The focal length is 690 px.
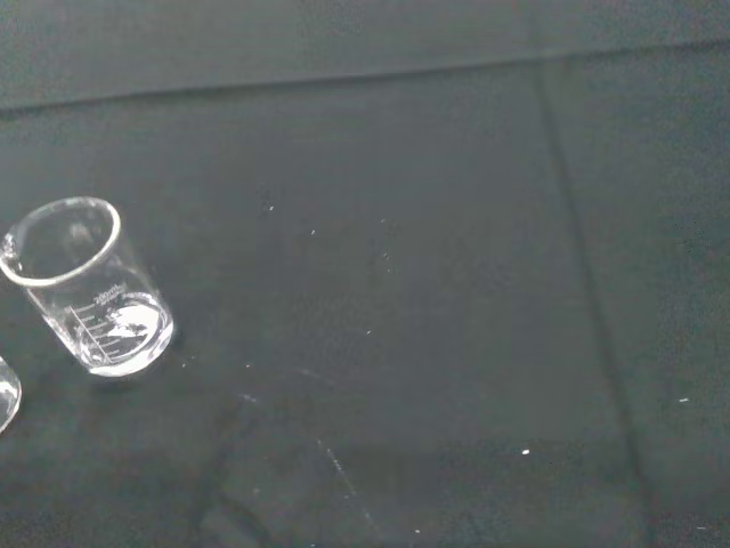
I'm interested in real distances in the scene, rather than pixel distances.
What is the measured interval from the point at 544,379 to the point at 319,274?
16.8 cm

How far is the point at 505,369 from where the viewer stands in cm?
41.6

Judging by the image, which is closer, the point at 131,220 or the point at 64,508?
the point at 64,508

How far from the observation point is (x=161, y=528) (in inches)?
14.84

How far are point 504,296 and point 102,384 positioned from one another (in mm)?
263

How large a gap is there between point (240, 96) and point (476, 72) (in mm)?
213

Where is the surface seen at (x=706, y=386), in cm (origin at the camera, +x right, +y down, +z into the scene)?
(18.9, 6.3, 39.4)

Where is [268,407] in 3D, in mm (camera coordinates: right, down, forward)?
(-60, 80, 418)

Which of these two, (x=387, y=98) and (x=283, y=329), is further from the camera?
(x=387, y=98)

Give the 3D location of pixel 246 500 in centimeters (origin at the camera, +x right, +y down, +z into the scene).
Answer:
(-6.6, 12.3, 38.1)

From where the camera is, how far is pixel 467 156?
54.6cm

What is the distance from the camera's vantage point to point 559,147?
541 millimetres

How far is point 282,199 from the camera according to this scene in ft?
1.770

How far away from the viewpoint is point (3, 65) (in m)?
0.720

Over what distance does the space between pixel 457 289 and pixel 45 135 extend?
41.1 cm

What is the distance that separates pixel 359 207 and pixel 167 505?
0.248 m

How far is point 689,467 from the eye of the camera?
36.5cm

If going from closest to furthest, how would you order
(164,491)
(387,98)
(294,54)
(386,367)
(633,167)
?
(164,491), (386,367), (633,167), (387,98), (294,54)

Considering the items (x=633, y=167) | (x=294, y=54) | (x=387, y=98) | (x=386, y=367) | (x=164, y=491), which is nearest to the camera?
(x=164, y=491)

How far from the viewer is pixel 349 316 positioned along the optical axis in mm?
456

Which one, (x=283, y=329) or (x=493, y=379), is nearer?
(x=493, y=379)

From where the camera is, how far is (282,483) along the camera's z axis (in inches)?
15.16

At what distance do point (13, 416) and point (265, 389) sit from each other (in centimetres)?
15.8
